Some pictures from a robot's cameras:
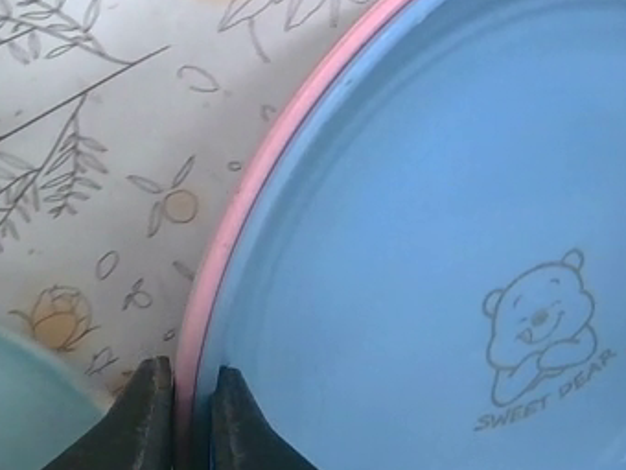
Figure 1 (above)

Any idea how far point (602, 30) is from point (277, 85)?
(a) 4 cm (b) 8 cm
(b)
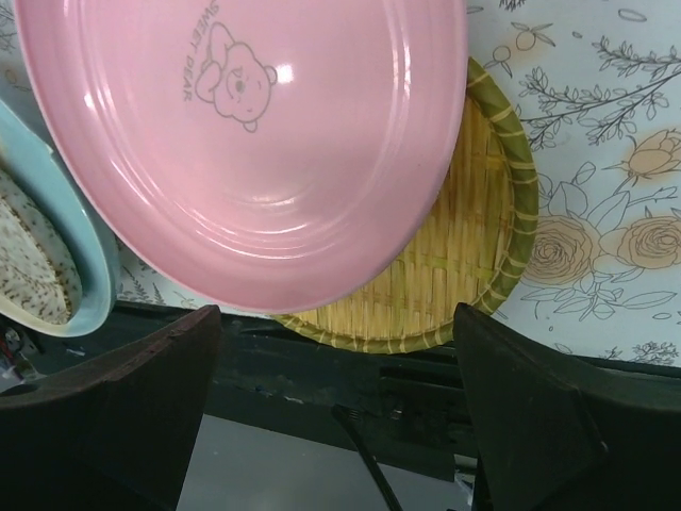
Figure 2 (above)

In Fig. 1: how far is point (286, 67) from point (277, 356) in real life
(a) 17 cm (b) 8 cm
(b)
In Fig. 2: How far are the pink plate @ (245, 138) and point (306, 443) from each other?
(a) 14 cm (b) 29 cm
(b)
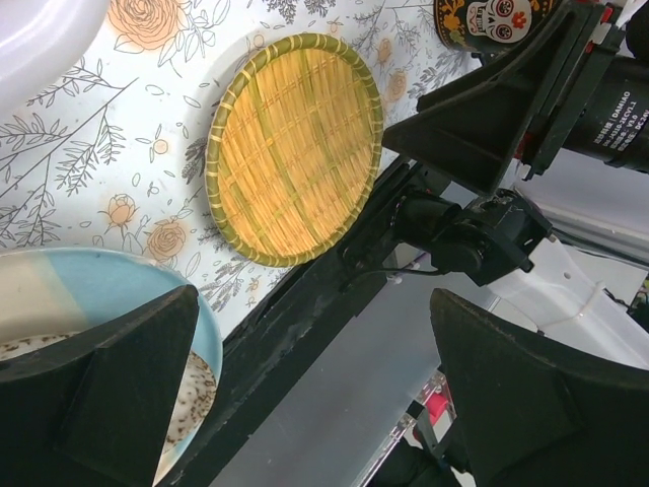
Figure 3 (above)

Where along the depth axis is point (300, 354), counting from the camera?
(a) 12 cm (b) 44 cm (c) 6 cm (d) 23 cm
(b)
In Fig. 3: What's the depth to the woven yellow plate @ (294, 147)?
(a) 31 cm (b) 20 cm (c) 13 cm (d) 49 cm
(a)
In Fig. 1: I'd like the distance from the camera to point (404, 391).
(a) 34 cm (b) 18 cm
(b)
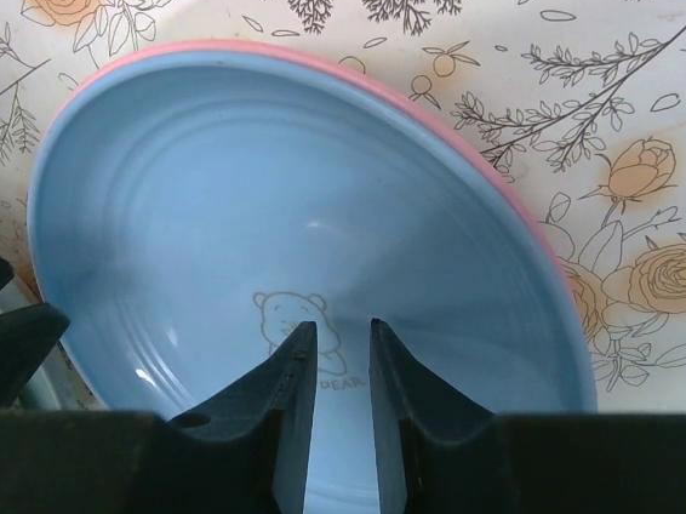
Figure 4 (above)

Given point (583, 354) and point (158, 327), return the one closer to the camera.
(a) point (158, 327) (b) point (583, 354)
(b)
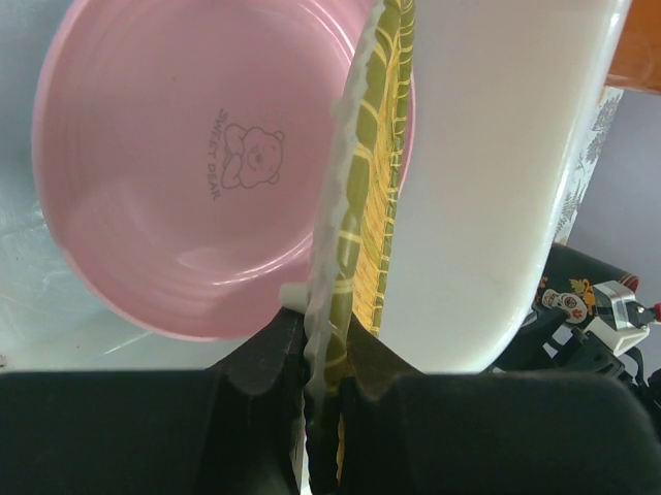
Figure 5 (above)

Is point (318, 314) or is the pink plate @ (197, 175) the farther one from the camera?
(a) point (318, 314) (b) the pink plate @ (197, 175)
(b)
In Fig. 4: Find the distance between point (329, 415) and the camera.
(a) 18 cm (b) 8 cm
(a)
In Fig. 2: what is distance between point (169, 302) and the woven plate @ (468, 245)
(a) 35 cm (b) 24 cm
(b)
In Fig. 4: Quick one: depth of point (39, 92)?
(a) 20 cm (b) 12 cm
(a)
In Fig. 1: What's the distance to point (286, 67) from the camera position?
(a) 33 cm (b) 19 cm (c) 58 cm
(b)
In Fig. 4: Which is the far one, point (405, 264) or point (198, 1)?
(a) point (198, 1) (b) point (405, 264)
(a)
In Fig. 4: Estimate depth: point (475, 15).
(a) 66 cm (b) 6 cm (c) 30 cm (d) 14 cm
(d)
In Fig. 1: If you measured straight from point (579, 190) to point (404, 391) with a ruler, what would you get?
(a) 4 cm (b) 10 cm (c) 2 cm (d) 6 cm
(d)
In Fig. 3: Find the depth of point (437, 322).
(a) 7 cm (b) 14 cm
(b)
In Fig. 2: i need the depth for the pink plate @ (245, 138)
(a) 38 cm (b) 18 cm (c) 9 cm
(b)
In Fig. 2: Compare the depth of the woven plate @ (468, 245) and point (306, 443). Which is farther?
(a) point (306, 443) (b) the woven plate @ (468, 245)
(a)
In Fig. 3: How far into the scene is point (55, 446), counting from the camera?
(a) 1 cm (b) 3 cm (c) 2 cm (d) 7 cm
(d)
